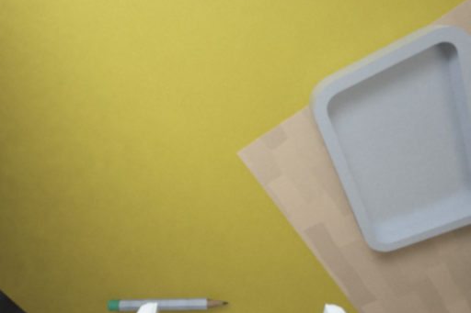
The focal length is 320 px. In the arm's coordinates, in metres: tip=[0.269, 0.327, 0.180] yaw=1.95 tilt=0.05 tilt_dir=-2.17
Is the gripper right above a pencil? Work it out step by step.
Pencil: at (164, 304)
Where the gripper would land: (236, 171)
Gap right in the image ≈ -0.061 m
Gap up in the image ≈ -0.130 m
Image right, in the arm's axes = (cos(yaw), sin(yaw)) = (cos(1.95), sin(1.95)) = (-0.370, 0.929)
Image up, in the arm's axes = (-sin(yaw), cos(yaw)) = (-0.929, -0.370)
Move = gap right × image right + gap up × image up = -0.061 × (-0.370, 0.929) + (-0.130) × (-0.929, -0.370) = (0.143, -0.009) m
Target = tip + move = (0.269, 0.327) + (0.143, -0.009) = (0.412, 0.318) m
Distance to move = √(0.143² + (-0.009)²) = 0.143 m
Lined up (within 0.02 m)? 0.143 ≥ 0.02, so no
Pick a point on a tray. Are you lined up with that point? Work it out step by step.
Tray: at (402, 136)
Where the gripper would land: (236, 171)
Gap right in the image ≈ 0.106 m
Gap up in the image ≈ 0.029 m
Image right, in the arm's axes = (cos(yaw), sin(yaw)) = (cos(1.95), sin(1.95)) = (-0.370, 0.929)
Image up, in the arm's axes = (-sin(yaw), cos(yaw)) = (-0.929, -0.370)
Move = gap right × image right + gap up × image up = 0.106 × (-0.370, 0.929) + 0.029 × (-0.929, -0.370) = (-0.066, 0.088) m
Target = tip + move = (0.269, 0.327) + (-0.066, 0.088) = (0.203, 0.415) m
Distance to move = √((-0.066)² + 0.088²) = 0.110 m
Lined up (within 0.02 m)? 0.110 ≥ 0.02, so no
